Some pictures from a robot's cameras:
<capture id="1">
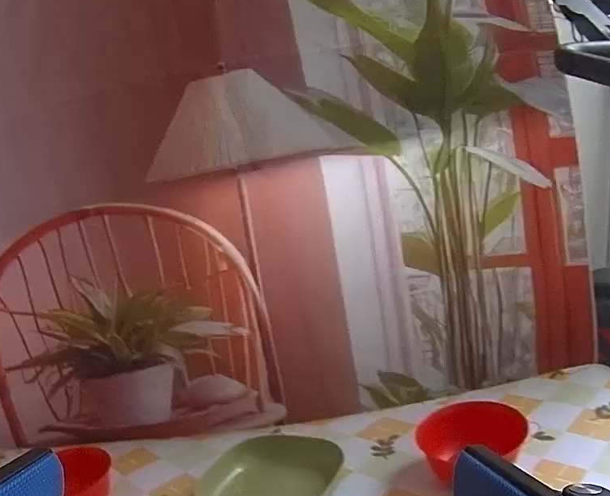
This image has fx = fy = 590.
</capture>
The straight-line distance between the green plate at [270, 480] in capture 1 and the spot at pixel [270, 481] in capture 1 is 0.1 cm.
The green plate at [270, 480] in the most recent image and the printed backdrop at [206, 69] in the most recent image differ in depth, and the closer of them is the green plate.
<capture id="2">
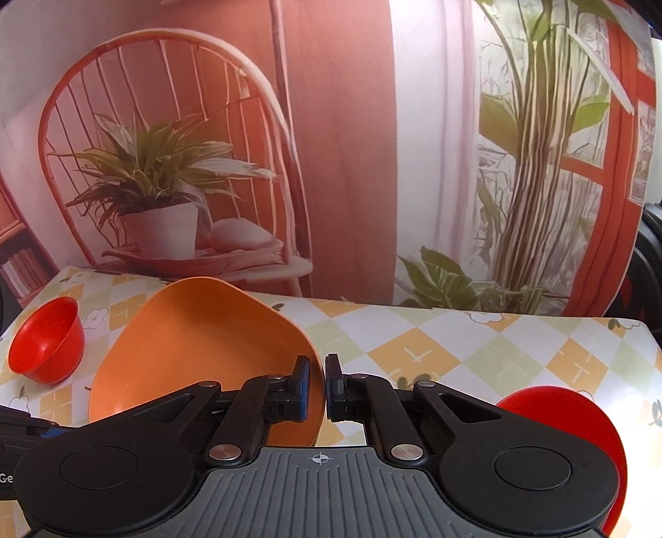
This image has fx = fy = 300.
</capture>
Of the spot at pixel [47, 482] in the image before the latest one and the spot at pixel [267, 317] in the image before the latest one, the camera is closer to the spot at pixel [47, 482] in the image before the latest one.
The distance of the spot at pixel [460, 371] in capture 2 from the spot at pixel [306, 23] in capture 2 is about 35.2 cm.
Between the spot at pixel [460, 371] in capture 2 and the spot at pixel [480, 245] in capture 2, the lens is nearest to the spot at pixel [460, 371] in capture 2.
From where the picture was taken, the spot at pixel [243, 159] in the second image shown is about 33.8 cm away.
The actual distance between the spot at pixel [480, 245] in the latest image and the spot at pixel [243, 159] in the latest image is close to 32.0 cm.
